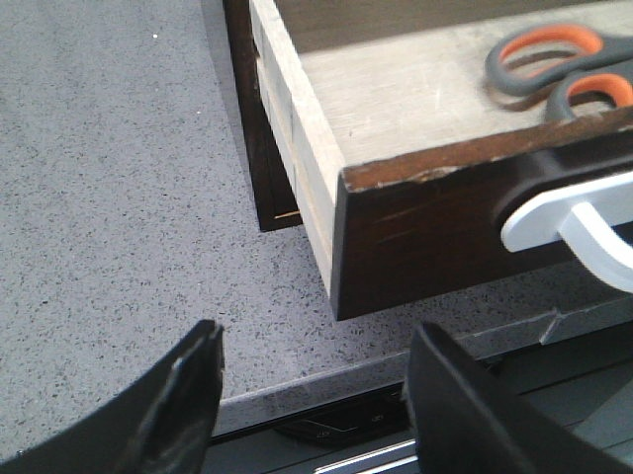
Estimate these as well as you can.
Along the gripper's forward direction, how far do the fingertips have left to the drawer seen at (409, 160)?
3.6 cm
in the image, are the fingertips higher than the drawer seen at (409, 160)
no
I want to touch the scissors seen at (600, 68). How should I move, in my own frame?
right by 15.6 cm, then up by 5.4 cm, then forward by 17.7 cm
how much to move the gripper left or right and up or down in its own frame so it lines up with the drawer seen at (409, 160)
right by 2.7 cm, then up by 3.9 cm
